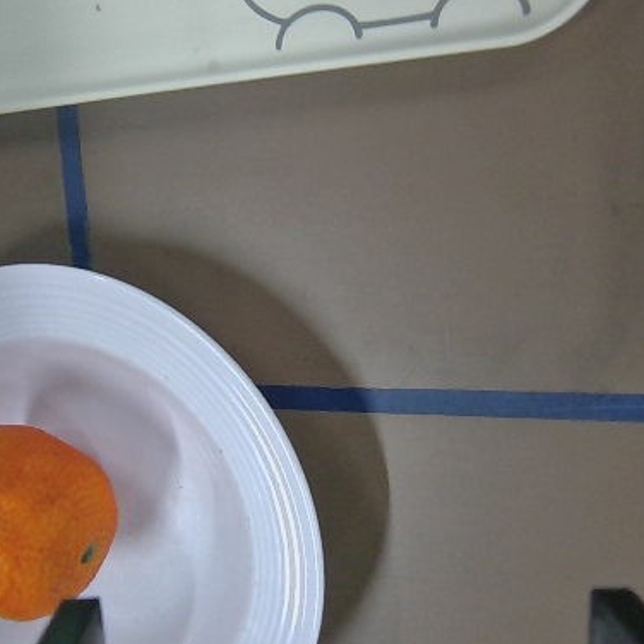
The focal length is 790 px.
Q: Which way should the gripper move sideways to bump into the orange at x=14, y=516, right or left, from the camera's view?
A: left
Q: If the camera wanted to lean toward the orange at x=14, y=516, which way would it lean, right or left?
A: left
